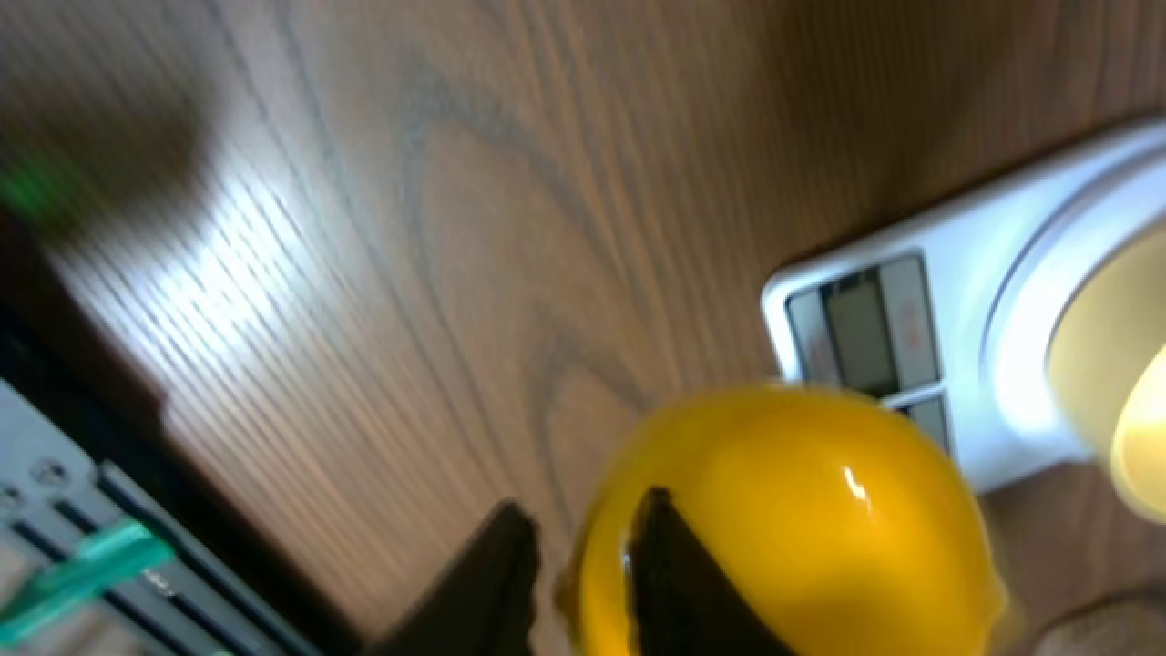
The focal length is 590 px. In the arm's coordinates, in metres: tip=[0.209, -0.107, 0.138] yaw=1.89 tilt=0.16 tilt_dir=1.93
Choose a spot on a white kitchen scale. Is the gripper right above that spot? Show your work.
White kitchen scale: at (913, 317)
Going straight down, the gripper lands at: (521, 248)
Offset right in the picture ~ 0.156 m
Offset up in the picture ~ -0.027 m
Picture right, in the arm's axes = (cos(yaw), sin(yaw)) = (cos(1.89), sin(1.89)) = (-0.314, 0.949)
Picture up, in the arm's axes = (-sin(yaw), cos(yaw)) = (-0.949, -0.314)
Move = offset right * picture right + offset up * picture up = 0.156 * (-0.314, 0.949) + (-0.027) * (-0.949, -0.314) = (-0.023, 0.157) m
Target = tip + move = (0.209, -0.107) + (-0.023, 0.157) = (0.186, 0.050) m
Length of the move = sqrt((-0.023)**2 + 0.157**2) = 0.159 m
Lined up (within 0.02 m)? 0.159 >= 0.02, so no
